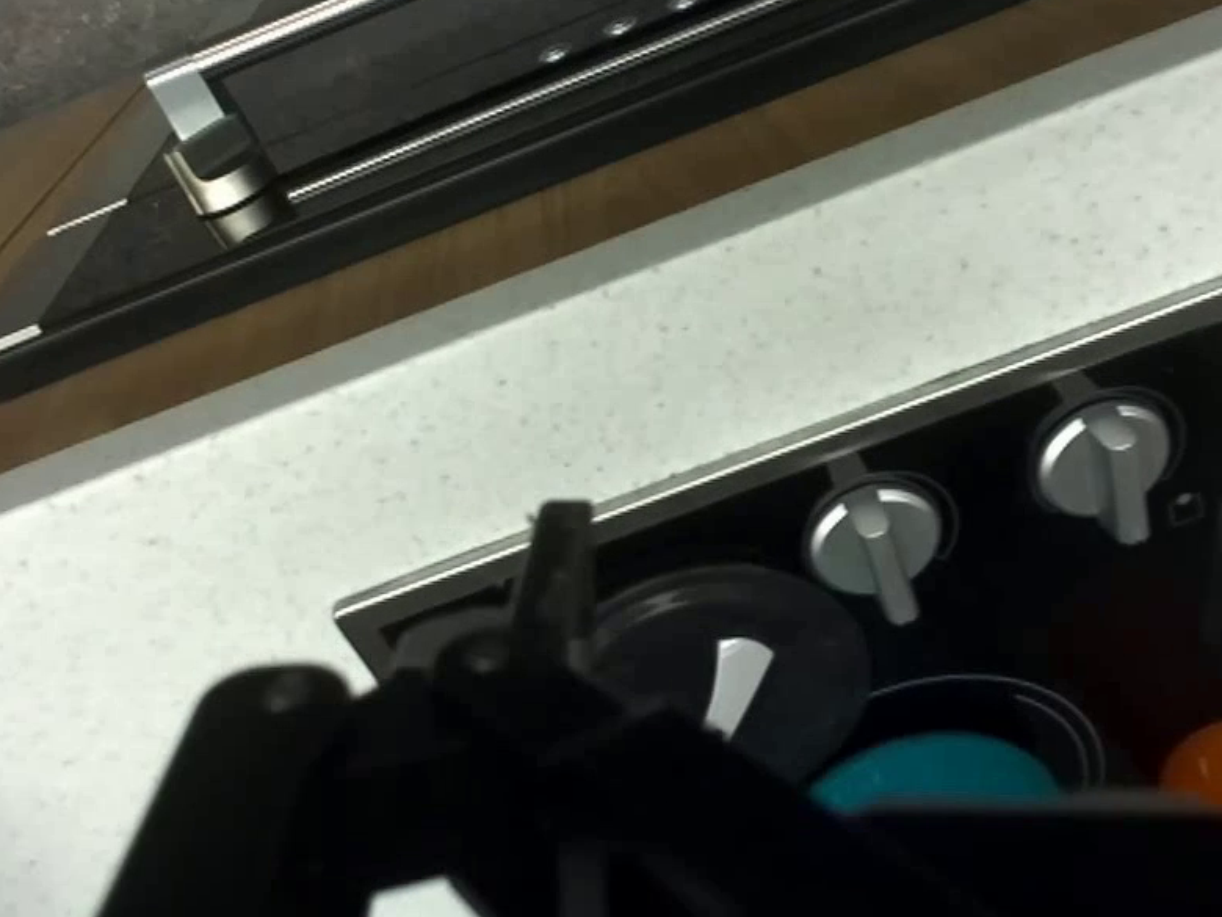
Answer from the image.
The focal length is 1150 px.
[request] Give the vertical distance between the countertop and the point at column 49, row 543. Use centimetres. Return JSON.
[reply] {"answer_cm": 0}
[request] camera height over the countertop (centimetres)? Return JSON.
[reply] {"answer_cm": 28}
